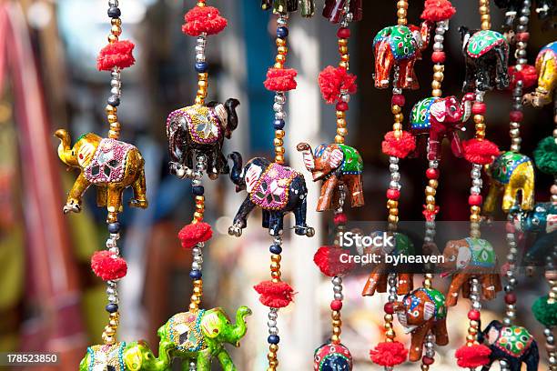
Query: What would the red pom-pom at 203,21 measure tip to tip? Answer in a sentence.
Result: I'd say 2.4 cm.
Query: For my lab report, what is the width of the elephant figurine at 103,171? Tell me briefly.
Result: About 4.7 cm.
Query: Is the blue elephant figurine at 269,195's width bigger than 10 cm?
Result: Nope.
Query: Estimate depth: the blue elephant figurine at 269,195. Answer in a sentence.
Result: It's about 55.8 cm away.
